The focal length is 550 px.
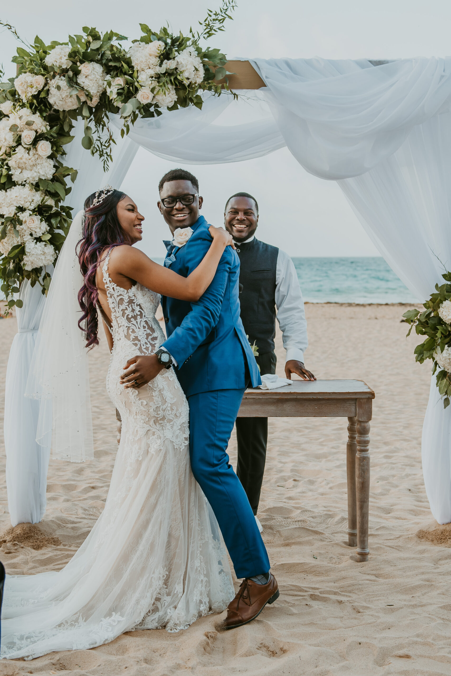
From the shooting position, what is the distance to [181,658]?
2215 mm

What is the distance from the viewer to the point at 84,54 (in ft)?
10.9

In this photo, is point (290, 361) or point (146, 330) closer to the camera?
point (146, 330)

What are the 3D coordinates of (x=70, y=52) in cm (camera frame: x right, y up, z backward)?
(-93, 171, -331)

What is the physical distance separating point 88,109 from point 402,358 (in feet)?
30.7

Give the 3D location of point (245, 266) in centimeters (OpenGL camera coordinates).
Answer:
(15, 52, -395)

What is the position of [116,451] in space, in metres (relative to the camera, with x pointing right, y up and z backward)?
(-1.15, -1.19, -5.82)

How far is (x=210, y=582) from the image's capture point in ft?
8.54

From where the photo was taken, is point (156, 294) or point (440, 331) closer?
point (156, 294)

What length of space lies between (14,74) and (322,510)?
147 inches

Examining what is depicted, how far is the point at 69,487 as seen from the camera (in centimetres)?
465

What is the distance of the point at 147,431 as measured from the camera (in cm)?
256

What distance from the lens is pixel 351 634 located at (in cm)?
243

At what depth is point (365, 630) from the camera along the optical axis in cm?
248

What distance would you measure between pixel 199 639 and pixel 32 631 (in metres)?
0.72

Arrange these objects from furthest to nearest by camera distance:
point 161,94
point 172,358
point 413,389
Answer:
point 413,389, point 161,94, point 172,358

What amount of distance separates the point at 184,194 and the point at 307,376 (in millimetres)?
1525

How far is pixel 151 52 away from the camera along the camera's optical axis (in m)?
3.25

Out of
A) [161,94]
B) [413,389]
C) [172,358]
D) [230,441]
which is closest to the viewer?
[172,358]

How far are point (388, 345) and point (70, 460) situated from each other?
36.4 feet

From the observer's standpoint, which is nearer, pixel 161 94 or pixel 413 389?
pixel 161 94

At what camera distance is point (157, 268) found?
2.41m

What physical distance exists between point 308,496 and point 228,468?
225 cm
